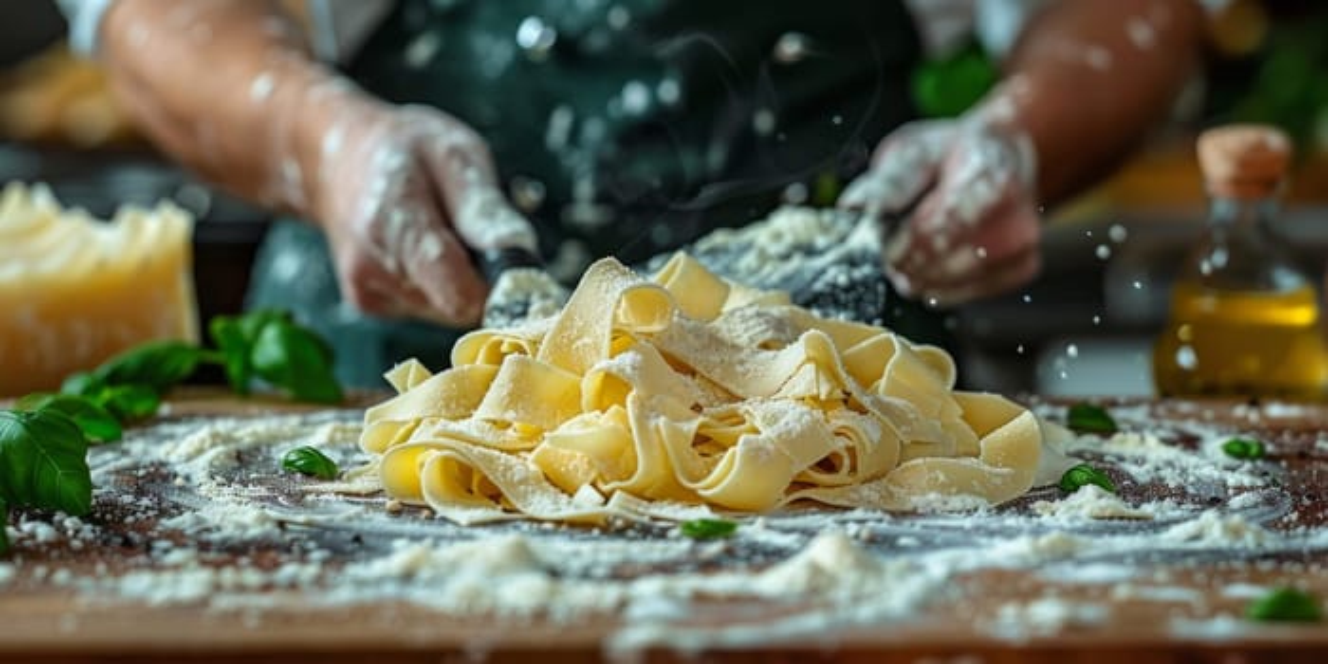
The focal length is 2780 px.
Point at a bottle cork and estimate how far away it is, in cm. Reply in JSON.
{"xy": [1243, 160], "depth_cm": 116.1}
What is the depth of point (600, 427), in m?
0.923
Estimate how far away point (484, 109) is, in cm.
136.4
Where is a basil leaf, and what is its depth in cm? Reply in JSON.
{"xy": [152, 365], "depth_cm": 116.2}
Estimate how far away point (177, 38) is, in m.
1.370
